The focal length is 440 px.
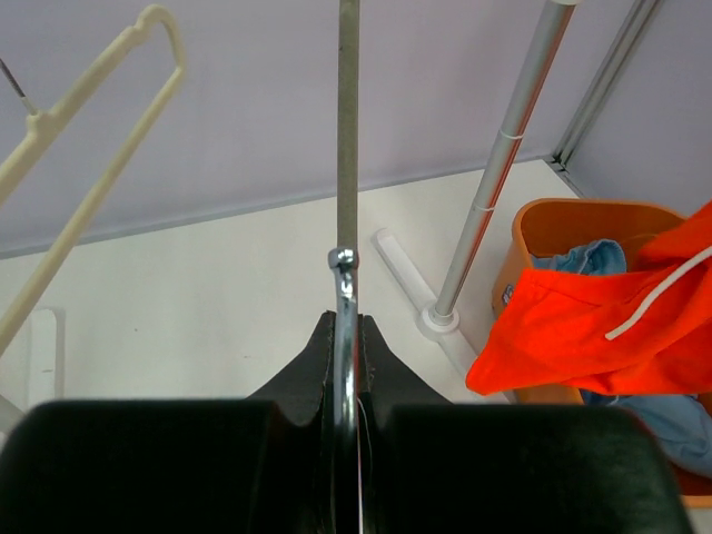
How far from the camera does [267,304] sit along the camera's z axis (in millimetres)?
651

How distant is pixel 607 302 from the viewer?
444 millimetres

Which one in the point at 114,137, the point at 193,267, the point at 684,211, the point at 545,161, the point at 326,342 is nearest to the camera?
the point at 326,342

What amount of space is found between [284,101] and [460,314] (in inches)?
16.53

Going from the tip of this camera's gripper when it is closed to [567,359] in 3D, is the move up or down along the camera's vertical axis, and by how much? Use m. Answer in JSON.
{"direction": "down", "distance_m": 0.070}

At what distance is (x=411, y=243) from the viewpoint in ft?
2.474

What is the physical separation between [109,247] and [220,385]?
316 mm

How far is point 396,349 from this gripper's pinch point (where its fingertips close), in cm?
48.4

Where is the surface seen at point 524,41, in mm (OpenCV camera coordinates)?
(281, -386, 723)

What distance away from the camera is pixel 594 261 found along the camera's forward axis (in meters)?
0.634

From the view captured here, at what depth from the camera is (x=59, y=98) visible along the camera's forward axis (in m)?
0.541

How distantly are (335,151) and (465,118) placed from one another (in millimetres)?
258

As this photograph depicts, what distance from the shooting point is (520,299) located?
1.611 feet

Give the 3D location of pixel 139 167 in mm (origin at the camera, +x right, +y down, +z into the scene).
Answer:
(-331, -157, 653)

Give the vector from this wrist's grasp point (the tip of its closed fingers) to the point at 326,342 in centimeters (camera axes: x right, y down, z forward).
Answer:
(-0.6, -0.1, -3.5)

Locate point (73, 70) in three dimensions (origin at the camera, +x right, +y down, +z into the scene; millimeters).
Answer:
(-346, -244, 523)

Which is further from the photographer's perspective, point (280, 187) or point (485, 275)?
point (280, 187)

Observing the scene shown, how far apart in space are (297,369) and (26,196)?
72.0 cm

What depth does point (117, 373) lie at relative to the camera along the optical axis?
1.857 feet

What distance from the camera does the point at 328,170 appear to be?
790 millimetres

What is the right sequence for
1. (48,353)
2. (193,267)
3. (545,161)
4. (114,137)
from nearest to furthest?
(48,353) < (114,137) < (193,267) < (545,161)

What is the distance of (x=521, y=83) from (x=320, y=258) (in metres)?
0.436

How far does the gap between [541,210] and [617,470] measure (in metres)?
0.626

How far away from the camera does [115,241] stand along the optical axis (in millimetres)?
700

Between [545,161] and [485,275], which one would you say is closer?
[485,275]

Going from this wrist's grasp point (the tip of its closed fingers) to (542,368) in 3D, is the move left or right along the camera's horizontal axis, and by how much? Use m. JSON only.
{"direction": "right", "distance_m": 0.191}

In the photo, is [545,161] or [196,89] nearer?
[196,89]
